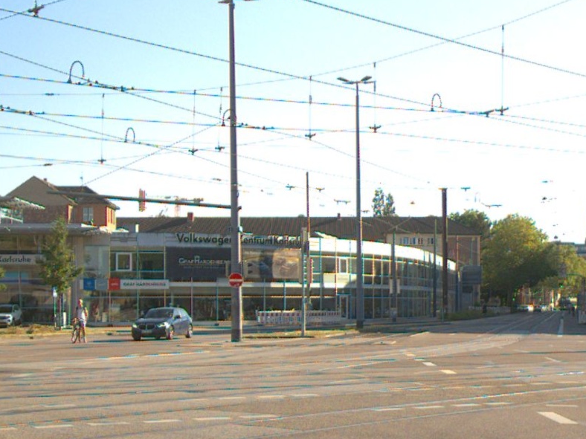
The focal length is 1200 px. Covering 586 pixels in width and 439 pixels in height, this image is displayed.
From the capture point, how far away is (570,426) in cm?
1518

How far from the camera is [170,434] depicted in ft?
46.5

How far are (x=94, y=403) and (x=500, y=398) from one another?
6530 mm

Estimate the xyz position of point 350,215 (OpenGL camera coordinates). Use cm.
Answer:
(299, 20, -6212)

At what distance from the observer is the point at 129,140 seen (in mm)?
29798

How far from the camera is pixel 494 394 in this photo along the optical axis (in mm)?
20232

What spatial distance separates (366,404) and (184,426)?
4073 millimetres

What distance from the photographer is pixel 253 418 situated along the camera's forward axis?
16.3 metres

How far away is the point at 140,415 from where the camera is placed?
1699 cm

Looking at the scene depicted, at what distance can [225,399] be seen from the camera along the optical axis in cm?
1973

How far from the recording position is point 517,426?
599 inches

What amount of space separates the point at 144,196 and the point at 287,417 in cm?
3552

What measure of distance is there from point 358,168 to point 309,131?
138ft

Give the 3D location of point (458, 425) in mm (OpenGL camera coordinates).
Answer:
(2113, -2511, -15165)

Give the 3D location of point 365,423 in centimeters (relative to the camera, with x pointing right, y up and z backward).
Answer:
(94, -254, -1557)

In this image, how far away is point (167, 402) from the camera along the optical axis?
19192 millimetres

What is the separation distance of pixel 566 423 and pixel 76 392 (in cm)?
954

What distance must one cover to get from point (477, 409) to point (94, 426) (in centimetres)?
551
